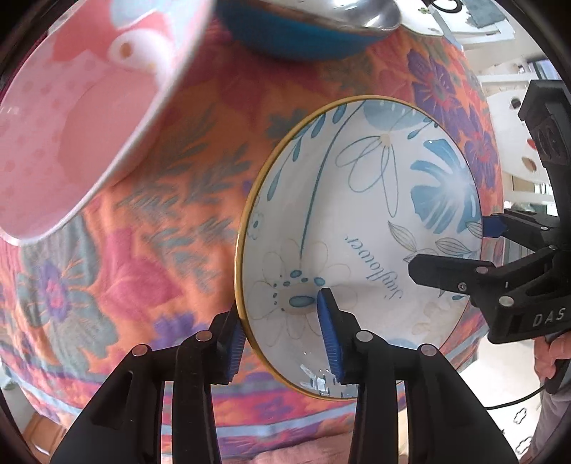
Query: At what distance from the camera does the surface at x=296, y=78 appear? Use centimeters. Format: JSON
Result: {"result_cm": 13.3}
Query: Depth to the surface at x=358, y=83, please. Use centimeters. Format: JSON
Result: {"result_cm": 14.4}
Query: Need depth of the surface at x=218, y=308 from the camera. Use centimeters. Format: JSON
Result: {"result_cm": 13.0}
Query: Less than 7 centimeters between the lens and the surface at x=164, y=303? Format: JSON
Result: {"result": false}
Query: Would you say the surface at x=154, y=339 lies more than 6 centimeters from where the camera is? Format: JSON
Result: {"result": true}
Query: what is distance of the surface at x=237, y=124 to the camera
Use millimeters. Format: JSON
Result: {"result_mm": 127}
